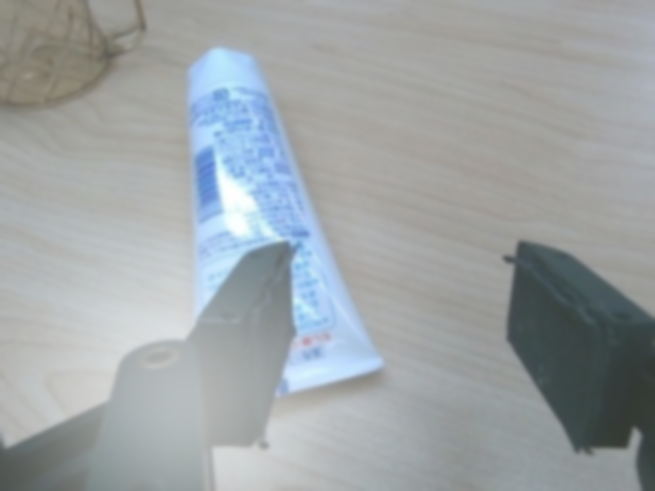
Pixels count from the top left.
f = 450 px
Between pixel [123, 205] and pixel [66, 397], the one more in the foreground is pixel [66, 397].
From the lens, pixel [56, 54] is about 24.5 cm away.
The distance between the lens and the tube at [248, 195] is 16.2 cm.
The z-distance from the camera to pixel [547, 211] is 18.3 cm.
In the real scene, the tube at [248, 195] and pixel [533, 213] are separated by 11.8 cm, point to point.
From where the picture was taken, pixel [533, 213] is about 18.4 cm away.
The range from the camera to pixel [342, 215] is 19.1 cm.
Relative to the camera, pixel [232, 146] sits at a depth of 17.3 cm.
